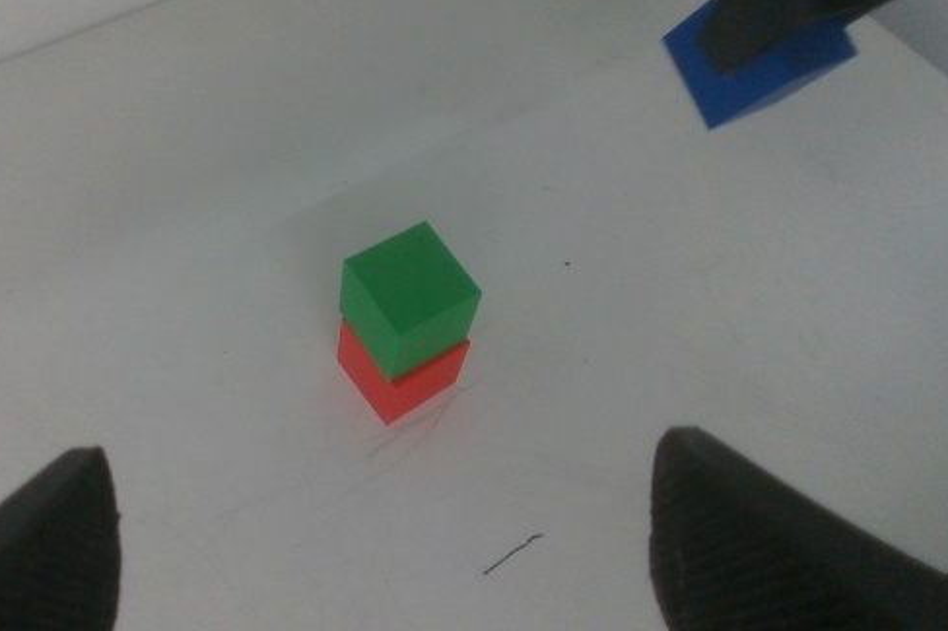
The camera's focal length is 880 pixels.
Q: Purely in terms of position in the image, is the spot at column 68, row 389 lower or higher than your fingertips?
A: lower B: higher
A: B
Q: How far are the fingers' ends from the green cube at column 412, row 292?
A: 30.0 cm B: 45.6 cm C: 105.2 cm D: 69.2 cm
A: A
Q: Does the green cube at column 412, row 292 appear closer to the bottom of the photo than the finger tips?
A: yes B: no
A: B
